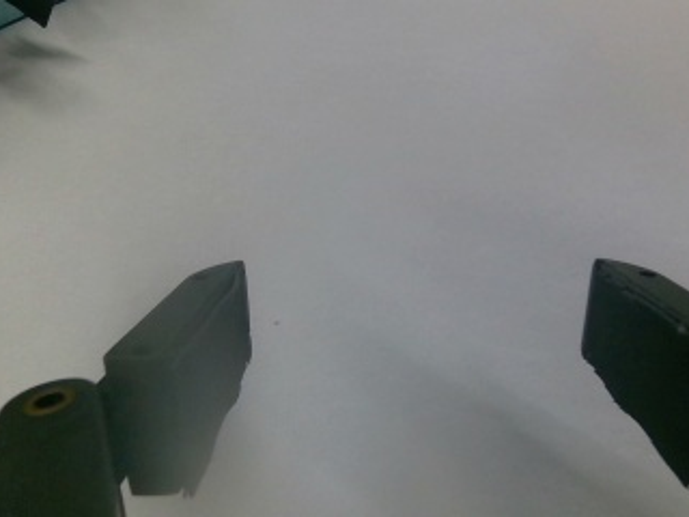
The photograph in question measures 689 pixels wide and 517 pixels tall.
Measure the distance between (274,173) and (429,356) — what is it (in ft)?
0.36

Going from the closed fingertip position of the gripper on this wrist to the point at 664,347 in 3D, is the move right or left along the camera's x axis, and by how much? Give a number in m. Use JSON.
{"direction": "right", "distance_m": 0.034}

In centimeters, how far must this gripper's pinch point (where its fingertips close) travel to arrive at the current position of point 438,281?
5.1

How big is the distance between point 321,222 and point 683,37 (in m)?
0.20

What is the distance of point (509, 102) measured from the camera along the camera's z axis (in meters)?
0.21

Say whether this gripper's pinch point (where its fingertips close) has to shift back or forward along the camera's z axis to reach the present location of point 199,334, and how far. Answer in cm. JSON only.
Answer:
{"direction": "back", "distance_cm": 3.8}

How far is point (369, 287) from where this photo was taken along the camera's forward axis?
0.537ft

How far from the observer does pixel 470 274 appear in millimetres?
160

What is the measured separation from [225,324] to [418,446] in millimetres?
75

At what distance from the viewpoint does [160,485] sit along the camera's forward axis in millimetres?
70

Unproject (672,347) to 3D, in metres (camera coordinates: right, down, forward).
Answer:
(0.051, 0.014, 0.069)

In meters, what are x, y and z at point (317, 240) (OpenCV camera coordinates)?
(-0.010, -0.007, 0.181)

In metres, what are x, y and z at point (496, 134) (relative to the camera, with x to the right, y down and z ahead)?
(0.066, -0.054, 0.200)

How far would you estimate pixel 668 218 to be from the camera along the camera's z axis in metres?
0.16

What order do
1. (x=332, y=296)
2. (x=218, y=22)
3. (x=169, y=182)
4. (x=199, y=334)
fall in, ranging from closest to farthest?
1. (x=199, y=334)
2. (x=332, y=296)
3. (x=169, y=182)
4. (x=218, y=22)

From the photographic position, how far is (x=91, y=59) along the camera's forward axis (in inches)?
11.99

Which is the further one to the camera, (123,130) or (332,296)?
(123,130)

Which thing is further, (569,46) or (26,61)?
(26,61)

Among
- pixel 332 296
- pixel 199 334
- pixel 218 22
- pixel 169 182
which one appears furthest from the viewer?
pixel 218 22

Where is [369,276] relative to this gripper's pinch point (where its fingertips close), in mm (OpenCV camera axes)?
(-7, 0, 55)

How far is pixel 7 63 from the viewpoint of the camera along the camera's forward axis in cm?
31.9

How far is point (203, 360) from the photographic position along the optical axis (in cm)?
7.5

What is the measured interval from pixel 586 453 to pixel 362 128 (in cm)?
15.9

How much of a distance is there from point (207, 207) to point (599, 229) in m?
0.15

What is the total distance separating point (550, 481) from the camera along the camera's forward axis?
11.8cm

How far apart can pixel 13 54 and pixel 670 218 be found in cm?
39.4

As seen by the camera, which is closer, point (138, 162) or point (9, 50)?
point (138, 162)
